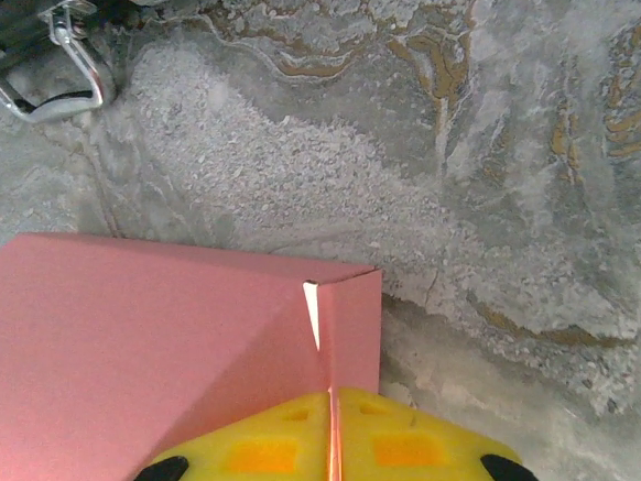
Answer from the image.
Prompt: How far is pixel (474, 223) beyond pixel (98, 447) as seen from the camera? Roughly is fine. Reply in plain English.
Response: Around 38mm, I think.

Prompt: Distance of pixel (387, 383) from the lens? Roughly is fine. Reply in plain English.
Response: Its depth is about 134mm.

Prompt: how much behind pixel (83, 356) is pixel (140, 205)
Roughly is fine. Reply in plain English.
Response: Looks like 100mm.

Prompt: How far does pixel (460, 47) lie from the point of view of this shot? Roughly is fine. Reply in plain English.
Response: I'd estimate 122mm.

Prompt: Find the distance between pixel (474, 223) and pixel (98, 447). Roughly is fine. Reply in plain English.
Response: Roughly 104mm.

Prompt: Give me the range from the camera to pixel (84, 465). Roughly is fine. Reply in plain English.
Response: About 79mm from the camera.

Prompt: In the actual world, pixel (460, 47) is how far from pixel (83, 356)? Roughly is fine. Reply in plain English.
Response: 132mm

